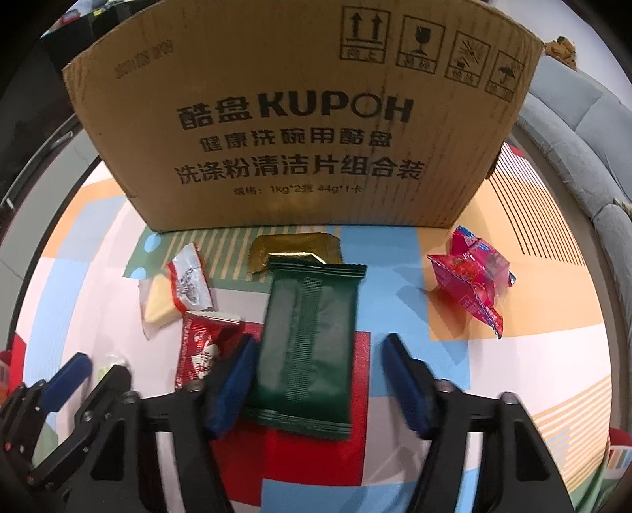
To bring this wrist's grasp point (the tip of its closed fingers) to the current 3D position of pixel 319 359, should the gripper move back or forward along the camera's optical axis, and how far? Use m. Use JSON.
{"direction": "back", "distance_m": 0.019}

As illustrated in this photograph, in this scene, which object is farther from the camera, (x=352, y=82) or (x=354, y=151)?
(x=354, y=151)

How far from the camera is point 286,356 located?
11.1 centimetres

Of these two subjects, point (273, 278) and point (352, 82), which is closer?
point (352, 82)

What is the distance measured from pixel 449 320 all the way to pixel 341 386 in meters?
0.075

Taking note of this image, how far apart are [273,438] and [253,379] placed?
33mm

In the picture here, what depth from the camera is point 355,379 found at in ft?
0.375

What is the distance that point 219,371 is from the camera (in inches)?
3.23

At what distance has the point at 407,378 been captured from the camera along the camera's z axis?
0.082m

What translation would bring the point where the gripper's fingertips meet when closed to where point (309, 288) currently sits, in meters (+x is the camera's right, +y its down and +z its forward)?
(-0.006, -0.028, -0.002)

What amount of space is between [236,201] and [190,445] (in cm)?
12.6

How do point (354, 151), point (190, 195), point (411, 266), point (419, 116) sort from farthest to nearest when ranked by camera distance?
point (411, 266) > point (190, 195) > point (354, 151) > point (419, 116)

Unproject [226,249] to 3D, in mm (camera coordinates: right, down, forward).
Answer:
(-61, -14, 152)

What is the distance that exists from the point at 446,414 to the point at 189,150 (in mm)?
153

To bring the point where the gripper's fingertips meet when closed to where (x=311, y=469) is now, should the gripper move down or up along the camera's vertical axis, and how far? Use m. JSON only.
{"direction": "down", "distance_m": 0.060}

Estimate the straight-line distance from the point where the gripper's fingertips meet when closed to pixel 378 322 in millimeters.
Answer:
32

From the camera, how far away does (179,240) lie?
0.157m

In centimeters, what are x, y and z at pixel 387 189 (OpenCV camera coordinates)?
(3.8, -4.6, 12.9)

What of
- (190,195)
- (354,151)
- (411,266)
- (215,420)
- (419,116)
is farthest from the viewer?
(411,266)

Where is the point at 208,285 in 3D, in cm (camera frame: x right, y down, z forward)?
(-6.9, 0.9, 14.0)

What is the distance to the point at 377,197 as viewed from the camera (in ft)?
0.444

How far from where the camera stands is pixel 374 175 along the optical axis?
119 mm

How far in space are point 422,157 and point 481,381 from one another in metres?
0.129

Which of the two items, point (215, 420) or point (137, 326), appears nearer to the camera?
point (215, 420)

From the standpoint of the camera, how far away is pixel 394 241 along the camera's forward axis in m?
0.156

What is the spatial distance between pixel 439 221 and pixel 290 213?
0.102 m

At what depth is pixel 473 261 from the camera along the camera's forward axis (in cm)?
10.8
